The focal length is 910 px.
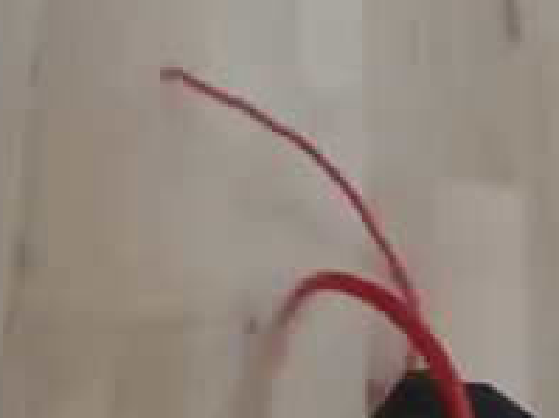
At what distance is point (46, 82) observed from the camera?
244mm

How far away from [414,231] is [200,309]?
0.198ft

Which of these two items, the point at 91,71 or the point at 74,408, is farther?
the point at 91,71

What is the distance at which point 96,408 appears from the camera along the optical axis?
0.214 meters

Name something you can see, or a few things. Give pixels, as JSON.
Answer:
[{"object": "thin red string-like cord", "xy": [287, 138]}]

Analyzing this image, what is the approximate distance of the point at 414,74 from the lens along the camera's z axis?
0.259 metres

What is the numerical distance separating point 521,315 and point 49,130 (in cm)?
13.1

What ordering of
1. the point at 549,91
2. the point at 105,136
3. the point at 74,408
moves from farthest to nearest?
the point at 549,91 → the point at 105,136 → the point at 74,408

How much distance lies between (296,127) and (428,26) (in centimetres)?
5.3

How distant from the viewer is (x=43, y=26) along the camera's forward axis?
250 mm

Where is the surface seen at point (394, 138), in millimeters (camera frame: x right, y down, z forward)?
(32, -19, 251)

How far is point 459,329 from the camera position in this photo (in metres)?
0.233

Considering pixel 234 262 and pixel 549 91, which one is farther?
pixel 549 91

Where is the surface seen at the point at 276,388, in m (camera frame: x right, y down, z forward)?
(0.000, 0.044, 0.221)

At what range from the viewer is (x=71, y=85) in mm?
244

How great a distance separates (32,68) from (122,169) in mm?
36

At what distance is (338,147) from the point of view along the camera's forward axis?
9.76 inches

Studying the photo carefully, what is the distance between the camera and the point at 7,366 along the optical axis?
0.216 m
